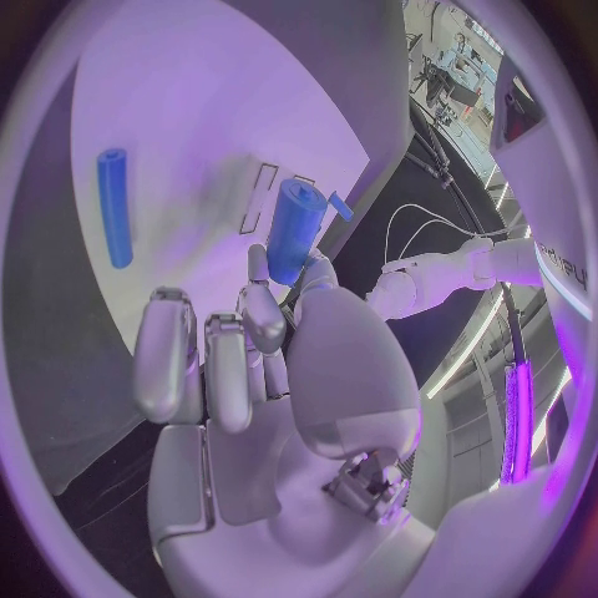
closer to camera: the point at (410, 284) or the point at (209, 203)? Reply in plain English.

In the comparison between the point at (410, 284) and the point at (209, 203), the closer to the camera is the point at (209, 203).

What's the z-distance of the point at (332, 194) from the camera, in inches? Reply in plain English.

The distance from the camera to the point at (332, 194) is 9.4 inches.

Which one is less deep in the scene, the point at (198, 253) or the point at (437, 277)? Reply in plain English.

Looking at the point at (198, 253) and the point at (437, 277), the camera sits closer to the point at (198, 253).

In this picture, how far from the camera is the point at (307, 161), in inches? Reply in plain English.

In this image, the depth of the point at (307, 161) is roughly 6.2 inches.

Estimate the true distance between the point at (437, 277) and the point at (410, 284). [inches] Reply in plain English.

Measured in 3D, the distance from the point at (437, 277) to the point at (410, 284) is 3.2 inches.

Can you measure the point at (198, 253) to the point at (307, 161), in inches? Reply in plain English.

The straight-line distance between the point at (198, 253) and the point at (307, 161) is 5.2 inches.

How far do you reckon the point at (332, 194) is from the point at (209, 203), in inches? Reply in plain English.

The distance from the point at (332, 194) to the point at (209, 203) is 7.6 inches.

